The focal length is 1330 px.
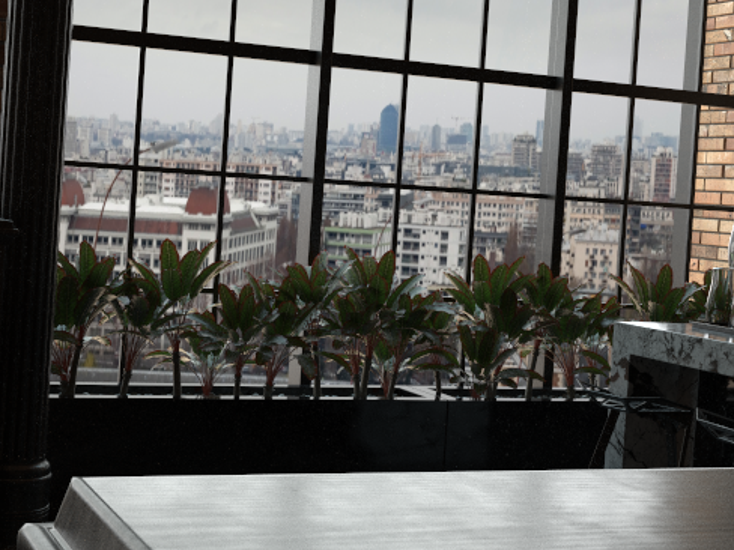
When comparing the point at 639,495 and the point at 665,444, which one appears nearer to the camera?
the point at 639,495

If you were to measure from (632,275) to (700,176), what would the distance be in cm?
78

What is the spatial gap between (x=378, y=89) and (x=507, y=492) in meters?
5.54

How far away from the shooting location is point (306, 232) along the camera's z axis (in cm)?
583

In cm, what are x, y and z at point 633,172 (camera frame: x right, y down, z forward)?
(129, -50, 657)

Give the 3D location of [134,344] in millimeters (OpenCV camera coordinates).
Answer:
(-979, 295, 5583)

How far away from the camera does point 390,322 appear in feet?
18.2

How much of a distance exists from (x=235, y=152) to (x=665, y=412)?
7.72 feet

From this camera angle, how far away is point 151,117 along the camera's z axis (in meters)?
5.54

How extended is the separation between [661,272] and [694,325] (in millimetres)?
1551

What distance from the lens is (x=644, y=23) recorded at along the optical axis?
6.53m

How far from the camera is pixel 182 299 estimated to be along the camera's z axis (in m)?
5.28

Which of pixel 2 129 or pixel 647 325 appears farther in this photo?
pixel 647 325

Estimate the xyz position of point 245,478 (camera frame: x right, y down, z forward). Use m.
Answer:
(-0.04, 0.07, 0.49)

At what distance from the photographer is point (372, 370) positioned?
5.77 metres

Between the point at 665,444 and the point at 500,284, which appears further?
the point at 500,284

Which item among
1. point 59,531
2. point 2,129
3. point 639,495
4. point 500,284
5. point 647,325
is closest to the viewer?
point 59,531

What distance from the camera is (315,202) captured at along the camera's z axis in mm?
5788

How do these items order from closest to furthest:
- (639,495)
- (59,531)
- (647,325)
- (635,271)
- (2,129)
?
(59,531) → (639,495) → (2,129) → (647,325) → (635,271)

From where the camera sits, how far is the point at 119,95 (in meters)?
5.47

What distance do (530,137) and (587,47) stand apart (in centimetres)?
53

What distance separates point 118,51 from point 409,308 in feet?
5.29

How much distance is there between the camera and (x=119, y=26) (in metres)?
5.45
